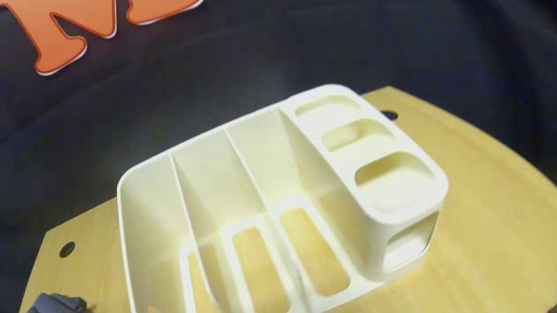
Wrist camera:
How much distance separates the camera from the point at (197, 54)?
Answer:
Approximately 0.522 m.
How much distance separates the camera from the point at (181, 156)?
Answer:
Approximately 0.361 m.
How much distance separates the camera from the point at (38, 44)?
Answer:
Approximately 0.353 m.
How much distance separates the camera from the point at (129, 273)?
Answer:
Approximately 0.233 m.
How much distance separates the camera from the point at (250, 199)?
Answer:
Approximately 0.430 m.
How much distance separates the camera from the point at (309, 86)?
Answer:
Approximately 0.680 m.
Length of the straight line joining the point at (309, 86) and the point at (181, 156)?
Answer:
Approximately 0.428 m.
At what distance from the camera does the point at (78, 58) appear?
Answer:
Approximately 0.413 m.
